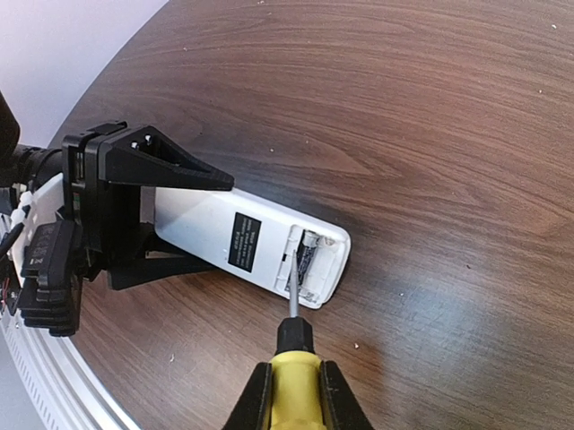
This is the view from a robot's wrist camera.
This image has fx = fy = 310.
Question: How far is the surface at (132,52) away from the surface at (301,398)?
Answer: 650 millimetres

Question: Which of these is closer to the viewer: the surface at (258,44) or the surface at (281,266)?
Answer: The surface at (281,266)

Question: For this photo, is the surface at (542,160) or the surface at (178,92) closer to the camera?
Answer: The surface at (542,160)

